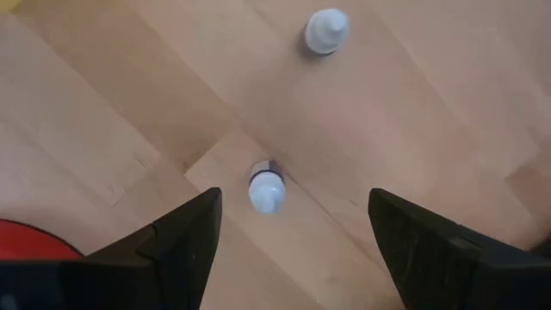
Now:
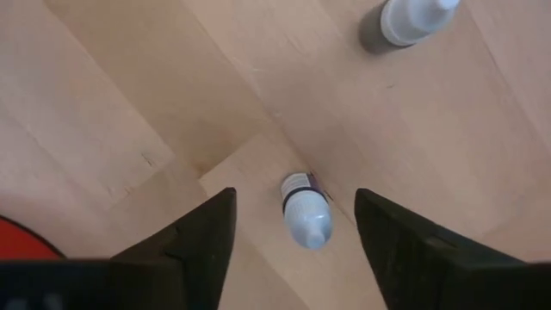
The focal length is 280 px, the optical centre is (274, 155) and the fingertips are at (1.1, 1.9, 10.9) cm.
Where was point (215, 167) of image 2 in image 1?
[197, 162]
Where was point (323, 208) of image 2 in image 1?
[278, 184]
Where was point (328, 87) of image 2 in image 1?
[279, 89]
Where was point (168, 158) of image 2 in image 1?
[156, 157]
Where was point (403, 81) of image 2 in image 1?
[336, 79]
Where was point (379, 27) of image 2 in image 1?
[305, 41]
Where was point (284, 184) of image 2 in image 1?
[253, 171]
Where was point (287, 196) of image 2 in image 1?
[251, 178]
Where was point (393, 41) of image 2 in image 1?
[317, 51]
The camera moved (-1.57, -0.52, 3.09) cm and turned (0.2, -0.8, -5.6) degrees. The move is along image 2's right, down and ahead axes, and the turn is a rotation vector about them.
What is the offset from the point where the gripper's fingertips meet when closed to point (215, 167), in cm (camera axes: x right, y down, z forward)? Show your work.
Match in image 1: (197, 162)
Lens distortion: small, but the shift is too small to rely on once the turn is undone
Depth ≈ 13.1 cm
Right of the camera = (x - centre x) * depth / focal length = (215 - 274) * 13.1 / 280 = -2.8 cm
Down from the camera = (y - centre y) * depth / focal length = (167 - 155) * 13.1 / 280 = 0.6 cm
Offset = (right, down, depth) - fingertips = (-2.8, 0.6, 13.1) - (1.1, 1.9, 10.9) = (-3.9, -1.3, 2.2) cm
Would the fingertips close on that exact spot? no
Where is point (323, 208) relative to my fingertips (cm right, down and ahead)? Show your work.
Match in image 1: (278, 184)
Lens distortion: small
With the camera's turn undone = (278, 184) rotated by (-0.2, 0.8, 5.6) degrees = (279, 185)
Parallax in x = 279 - 323 = -44 px
Pixels from centre = 279 - 274 = 5 px
Depth = (focal length * move right - pixels from centre * move ahead) / parallax = (280 * (-1.57) - 5 * 3.09) / (-44) = (-439.6 - 15.45) / (-44) = -455.05 / (-44) = 10.3 cm
Right of the camera = (x - centre x) * depth / focal length = (323 - 274) * 10.3 / 280 = 1.8 cm
Down from the camera = (y - centre y) * depth / focal length = (208 - 155) * 10.3 / 280 = 1.9 cm
Offset = (right, down, depth) - fingertips = (1.8, 1.9, 10.3) - (1.1, 1.9, 10.9) = (0.7, 0.0, -0.6) cm
Would the fingertips close on that exact spot? yes
